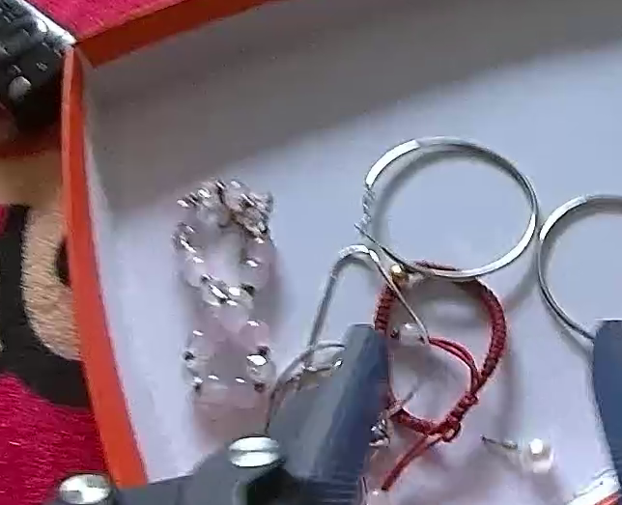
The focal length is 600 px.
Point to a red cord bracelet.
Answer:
[493,314]

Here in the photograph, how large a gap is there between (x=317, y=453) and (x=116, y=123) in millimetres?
157

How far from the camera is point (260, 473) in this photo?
7.9 cm

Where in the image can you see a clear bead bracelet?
(227, 285)

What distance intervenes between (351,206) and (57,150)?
0.120 meters

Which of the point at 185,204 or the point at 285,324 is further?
the point at 185,204

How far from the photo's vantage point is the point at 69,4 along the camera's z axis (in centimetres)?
25.6

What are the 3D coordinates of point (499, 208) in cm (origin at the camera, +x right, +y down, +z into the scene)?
(5.4, -1.2, 16.3)

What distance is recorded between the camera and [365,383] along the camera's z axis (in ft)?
0.336

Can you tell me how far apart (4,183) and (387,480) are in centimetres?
17.4

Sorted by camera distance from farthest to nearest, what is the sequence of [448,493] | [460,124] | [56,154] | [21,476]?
[56,154] → [460,124] → [21,476] → [448,493]

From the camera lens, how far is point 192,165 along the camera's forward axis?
189 millimetres

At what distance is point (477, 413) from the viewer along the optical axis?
0.137 meters

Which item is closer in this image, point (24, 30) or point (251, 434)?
point (251, 434)

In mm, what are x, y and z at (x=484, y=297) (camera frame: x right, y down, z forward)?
(44, 12, 149)

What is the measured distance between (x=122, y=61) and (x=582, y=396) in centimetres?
18.3

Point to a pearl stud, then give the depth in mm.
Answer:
(536,454), 129 mm

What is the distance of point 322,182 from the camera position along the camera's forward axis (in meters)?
0.177

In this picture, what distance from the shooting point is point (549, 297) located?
14.6cm

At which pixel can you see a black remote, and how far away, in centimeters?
(0,39), 22.6 centimeters

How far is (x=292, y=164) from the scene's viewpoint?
183mm
